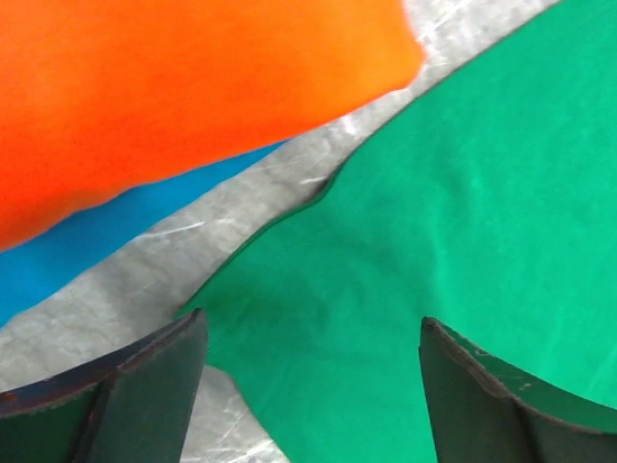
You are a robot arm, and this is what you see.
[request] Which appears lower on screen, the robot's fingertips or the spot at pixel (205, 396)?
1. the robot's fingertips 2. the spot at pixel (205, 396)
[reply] 2.
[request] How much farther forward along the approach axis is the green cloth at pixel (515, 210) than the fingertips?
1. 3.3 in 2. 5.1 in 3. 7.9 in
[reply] 2.
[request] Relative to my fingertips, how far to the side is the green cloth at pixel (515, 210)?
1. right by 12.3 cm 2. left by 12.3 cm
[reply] 1.
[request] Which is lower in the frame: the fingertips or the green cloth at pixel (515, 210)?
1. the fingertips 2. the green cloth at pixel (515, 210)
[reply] 1.
